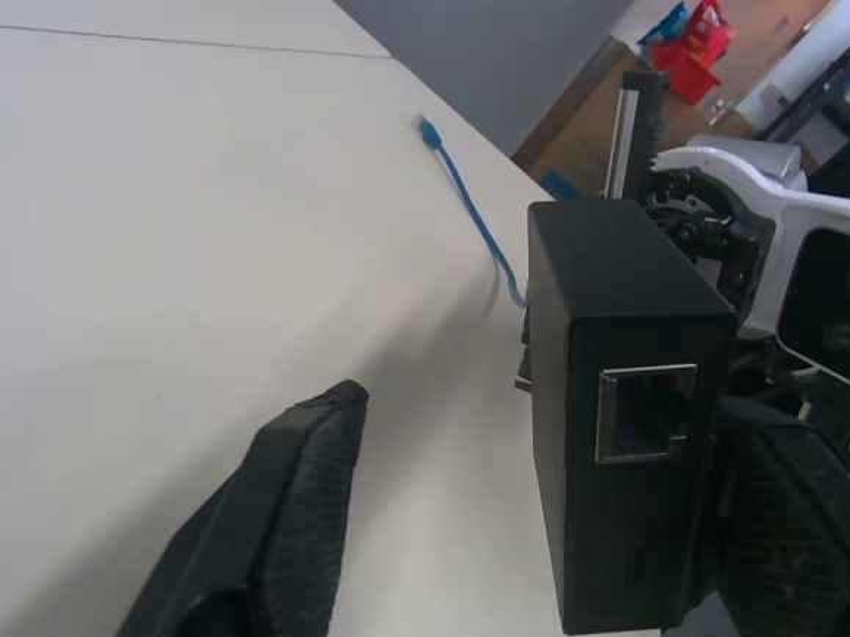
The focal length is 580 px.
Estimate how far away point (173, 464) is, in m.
0.159
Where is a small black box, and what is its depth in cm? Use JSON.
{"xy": [634, 333], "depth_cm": 7.0}
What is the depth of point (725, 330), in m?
0.071
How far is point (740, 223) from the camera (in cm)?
16.4
